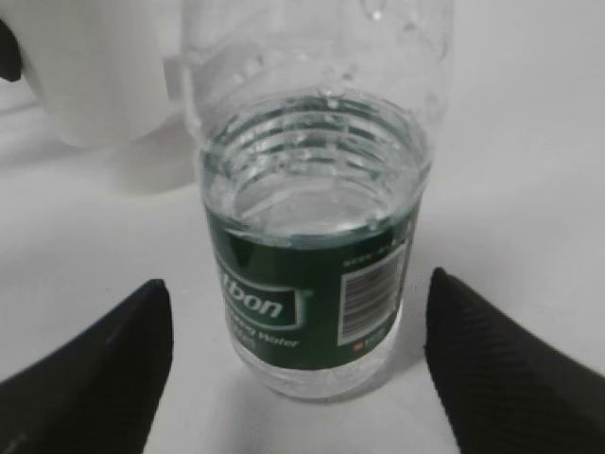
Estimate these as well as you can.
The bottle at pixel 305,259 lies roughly 1.8cm from the fingertips.
